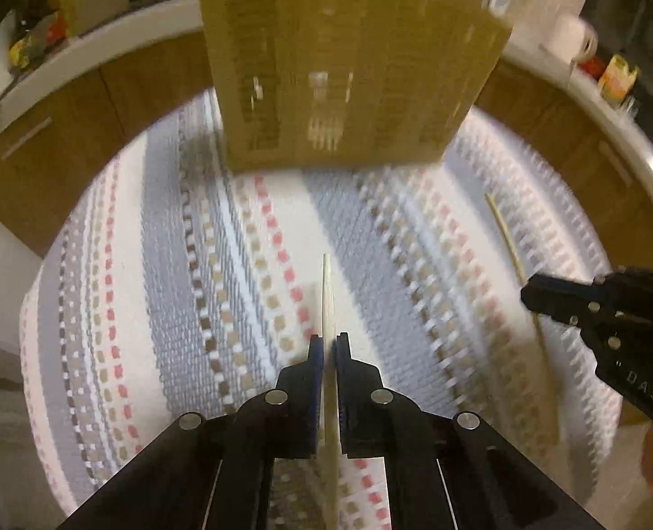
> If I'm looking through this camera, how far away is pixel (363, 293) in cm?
about 15.0 cm
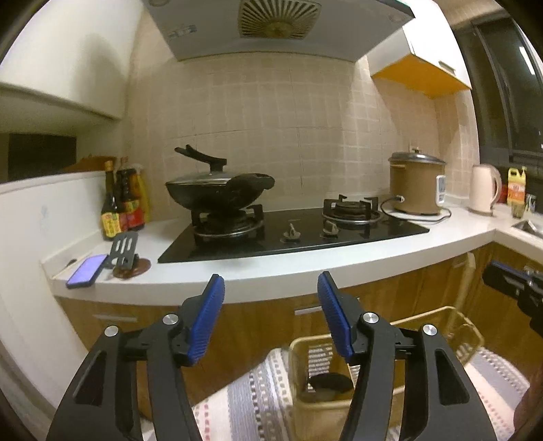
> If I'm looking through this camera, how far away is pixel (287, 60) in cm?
about 78.0 cm
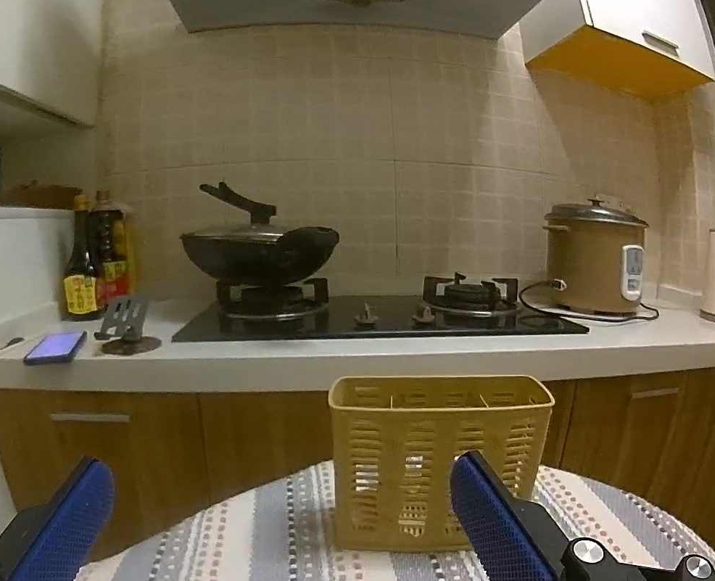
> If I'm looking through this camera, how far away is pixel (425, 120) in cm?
about 115.3 cm
